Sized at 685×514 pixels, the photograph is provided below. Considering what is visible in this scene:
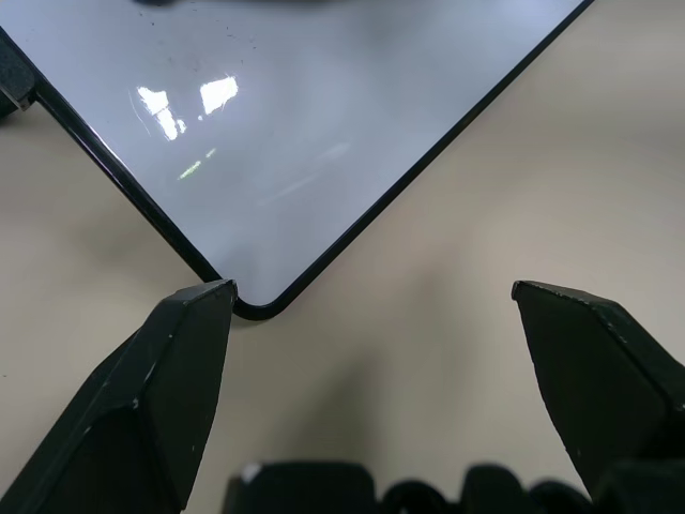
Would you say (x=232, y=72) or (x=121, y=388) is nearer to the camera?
(x=121, y=388)

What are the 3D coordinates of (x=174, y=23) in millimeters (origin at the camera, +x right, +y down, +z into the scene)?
(-51, -72, 128)

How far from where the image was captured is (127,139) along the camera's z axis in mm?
122

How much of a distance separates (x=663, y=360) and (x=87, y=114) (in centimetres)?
14.3

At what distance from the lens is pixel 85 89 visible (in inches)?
4.58

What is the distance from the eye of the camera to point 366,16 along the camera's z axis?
16.1 cm

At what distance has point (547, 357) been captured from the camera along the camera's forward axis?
0.294 ft

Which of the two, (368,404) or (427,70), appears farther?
(427,70)

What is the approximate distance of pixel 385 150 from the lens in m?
0.165

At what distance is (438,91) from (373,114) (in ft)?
0.119

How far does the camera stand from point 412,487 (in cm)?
6.1

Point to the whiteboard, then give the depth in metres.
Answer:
(321, 95), 0.152 metres

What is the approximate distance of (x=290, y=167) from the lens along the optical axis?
0.146 m

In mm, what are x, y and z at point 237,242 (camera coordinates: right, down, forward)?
(-34, -5, 136)

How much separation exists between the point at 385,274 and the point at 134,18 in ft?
0.374

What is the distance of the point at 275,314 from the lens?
141 mm

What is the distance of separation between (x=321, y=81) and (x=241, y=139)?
0.125 feet

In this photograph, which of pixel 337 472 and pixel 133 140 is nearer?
pixel 337 472
